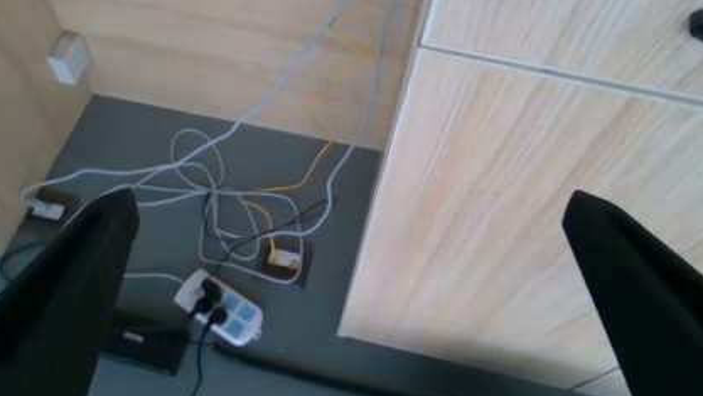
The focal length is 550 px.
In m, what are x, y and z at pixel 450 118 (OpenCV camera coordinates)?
(0.080, -0.064, 0.466)

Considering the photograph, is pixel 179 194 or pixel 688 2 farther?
pixel 179 194

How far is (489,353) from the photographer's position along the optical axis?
89.4 centimetres

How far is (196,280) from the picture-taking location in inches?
39.04

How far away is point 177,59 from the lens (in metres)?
1.064

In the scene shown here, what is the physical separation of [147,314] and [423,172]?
66.1 cm

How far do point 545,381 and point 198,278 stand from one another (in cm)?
63.0

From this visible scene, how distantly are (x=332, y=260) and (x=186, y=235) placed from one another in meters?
0.283

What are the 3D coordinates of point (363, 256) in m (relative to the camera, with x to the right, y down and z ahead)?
(0.014, 0.073, 0.698)

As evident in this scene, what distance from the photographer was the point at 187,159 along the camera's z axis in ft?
3.683

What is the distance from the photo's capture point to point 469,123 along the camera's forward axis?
46.8cm

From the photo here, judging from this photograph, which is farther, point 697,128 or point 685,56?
point 697,128

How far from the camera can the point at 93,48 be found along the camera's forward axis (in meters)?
1.077

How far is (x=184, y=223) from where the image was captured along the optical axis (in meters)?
1.060

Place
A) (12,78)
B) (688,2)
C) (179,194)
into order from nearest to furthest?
(688,2)
(12,78)
(179,194)

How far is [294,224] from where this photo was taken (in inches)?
42.83

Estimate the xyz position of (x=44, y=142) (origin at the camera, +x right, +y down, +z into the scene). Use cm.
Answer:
(-59.4, -10.8, 105.6)

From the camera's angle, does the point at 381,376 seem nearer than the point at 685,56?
No

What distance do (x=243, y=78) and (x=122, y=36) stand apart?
237 millimetres

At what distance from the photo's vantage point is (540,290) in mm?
692

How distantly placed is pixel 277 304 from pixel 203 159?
342 mm

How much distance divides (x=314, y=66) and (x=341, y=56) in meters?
0.058

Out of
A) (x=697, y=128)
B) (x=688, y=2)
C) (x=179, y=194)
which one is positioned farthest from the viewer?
(x=179, y=194)
